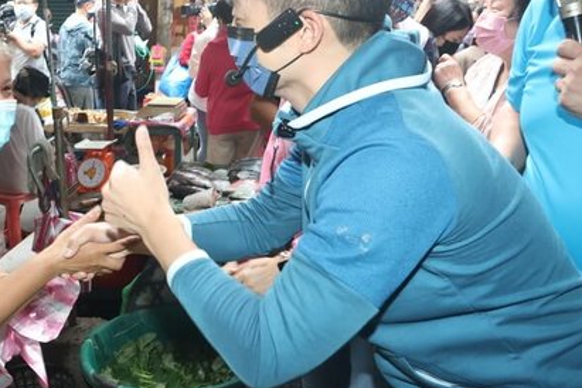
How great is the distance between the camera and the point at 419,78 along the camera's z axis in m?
1.44

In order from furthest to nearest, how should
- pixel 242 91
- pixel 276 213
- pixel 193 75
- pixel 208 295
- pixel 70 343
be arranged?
pixel 193 75 → pixel 242 91 → pixel 70 343 → pixel 276 213 → pixel 208 295

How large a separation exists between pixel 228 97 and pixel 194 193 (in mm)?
1576

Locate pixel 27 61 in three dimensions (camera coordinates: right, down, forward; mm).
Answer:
(-2966, -1500, 6681)

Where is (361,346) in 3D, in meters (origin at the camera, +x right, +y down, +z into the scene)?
(0.27, 0.60, 2.52)

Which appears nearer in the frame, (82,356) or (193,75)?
(82,356)

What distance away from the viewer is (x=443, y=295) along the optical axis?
1439 millimetres

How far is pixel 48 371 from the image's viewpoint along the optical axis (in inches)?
129

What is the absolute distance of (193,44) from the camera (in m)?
7.59

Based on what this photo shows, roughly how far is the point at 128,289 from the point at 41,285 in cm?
194

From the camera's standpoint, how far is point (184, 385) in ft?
10.8

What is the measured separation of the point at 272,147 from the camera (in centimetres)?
344

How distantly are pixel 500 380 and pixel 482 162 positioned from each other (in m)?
0.52

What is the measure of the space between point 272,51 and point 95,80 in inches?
327

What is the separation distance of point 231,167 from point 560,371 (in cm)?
355

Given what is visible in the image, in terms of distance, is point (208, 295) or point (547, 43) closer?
point (208, 295)

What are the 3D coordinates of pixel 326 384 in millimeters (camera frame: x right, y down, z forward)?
(143, 826, 2767)

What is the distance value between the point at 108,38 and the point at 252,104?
3.90 feet

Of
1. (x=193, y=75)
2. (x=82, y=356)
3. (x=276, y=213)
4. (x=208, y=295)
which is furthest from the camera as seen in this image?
(x=193, y=75)

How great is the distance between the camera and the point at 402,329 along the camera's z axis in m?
1.51

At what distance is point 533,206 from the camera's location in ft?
5.15

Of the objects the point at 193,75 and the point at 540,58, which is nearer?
the point at 540,58

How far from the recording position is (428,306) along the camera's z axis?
57.3 inches
